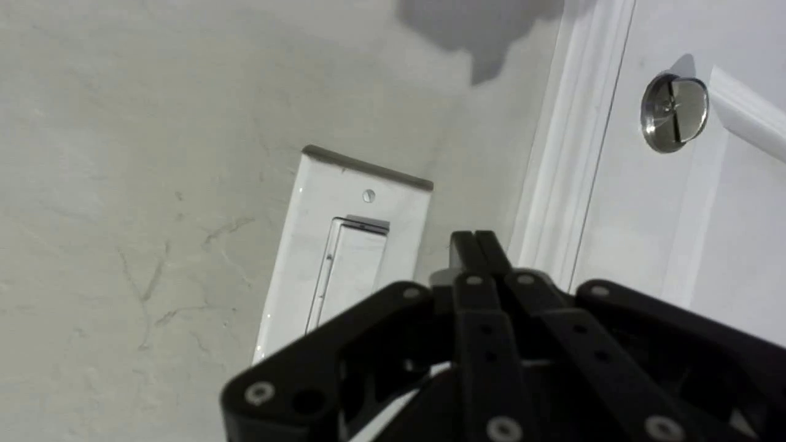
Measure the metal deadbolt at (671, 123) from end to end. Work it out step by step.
Real size: about 6.2 cm
Edges: (666, 153), (680, 76)
Apparent size = sqrt((680 - 666)^2 + (153 - 76)^2) = 78 px
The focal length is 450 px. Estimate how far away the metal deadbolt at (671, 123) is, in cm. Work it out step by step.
Depth = focal length * real size / apparent size = 450 * 6.2 / 78 = 35.8 cm
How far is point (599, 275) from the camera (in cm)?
33.1
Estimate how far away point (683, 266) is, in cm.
38.4
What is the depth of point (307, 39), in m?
0.24
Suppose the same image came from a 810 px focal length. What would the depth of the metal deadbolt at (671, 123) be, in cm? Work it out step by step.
Depth = focal length * real size / apparent size = 810 * 6.2 / 78 = 64.4 cm
